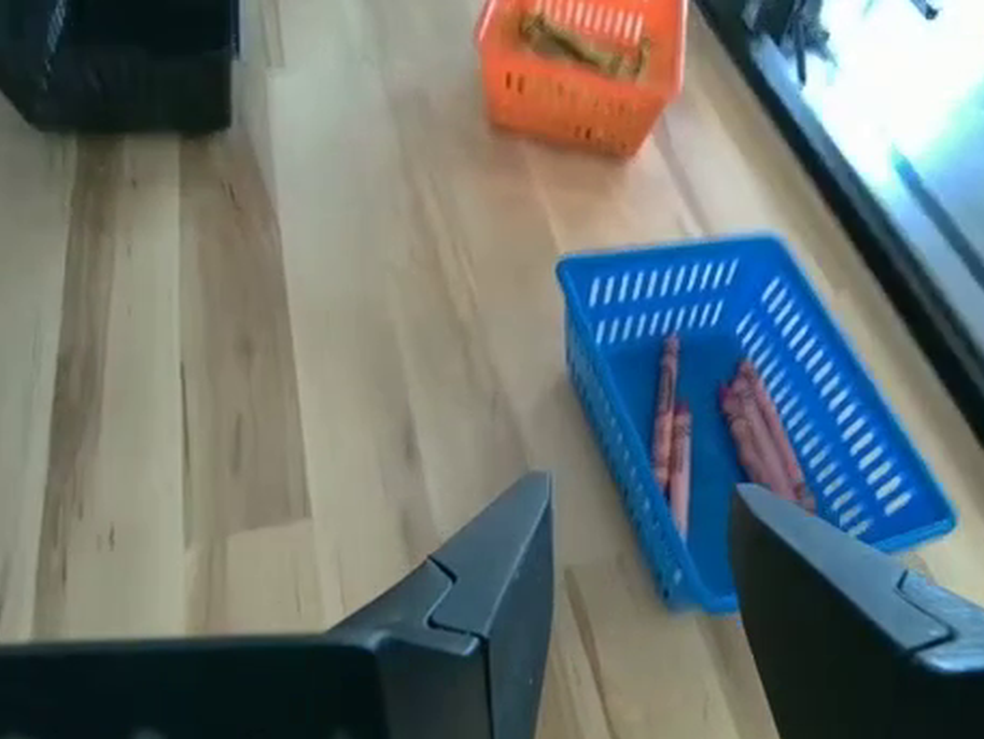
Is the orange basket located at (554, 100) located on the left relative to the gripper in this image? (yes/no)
yes

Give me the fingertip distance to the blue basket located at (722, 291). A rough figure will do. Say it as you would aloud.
twenty-four centimetres

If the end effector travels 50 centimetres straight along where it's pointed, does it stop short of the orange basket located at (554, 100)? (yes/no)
no

